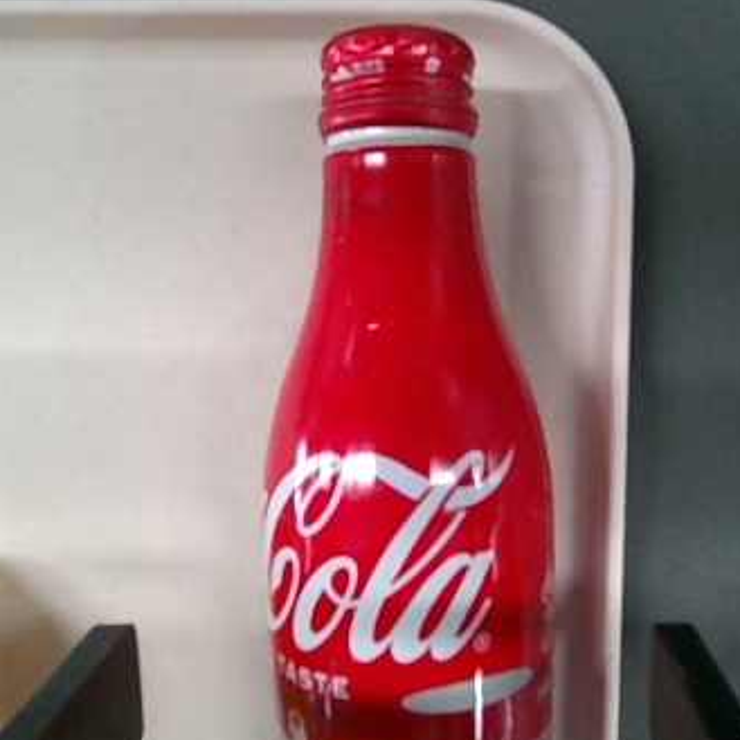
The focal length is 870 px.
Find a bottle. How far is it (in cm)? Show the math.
Location: (408, 466)
Edges: (269, 457), (546, 451)
Size in pixels = sqrt((546 - 269)**2 + (457 - 451)**2) = 277 px
True size ~ 4.9 cm
Depth = focal length * true size / size in pixels = 870 * 4.9 / 277 = 15.4 cm
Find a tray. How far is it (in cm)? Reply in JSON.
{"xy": [16, 228], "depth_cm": 19.3}
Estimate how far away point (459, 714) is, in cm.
14.2
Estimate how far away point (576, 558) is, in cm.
18.8
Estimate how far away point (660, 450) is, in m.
0.19
